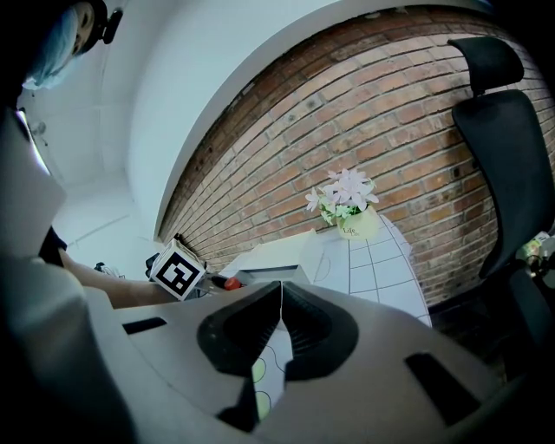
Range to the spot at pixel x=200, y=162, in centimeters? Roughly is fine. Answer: Depth: 71 centimeters.
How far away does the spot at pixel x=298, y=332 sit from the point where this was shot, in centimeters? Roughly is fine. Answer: I'd say 7 centimeters.
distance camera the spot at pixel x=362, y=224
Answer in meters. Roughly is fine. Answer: About 0.32 meters from the camera.
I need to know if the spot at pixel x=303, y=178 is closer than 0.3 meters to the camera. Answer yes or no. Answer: No
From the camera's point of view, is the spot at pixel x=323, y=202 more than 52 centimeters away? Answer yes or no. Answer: No
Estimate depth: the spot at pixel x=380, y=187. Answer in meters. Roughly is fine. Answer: 0.37 meters or so.
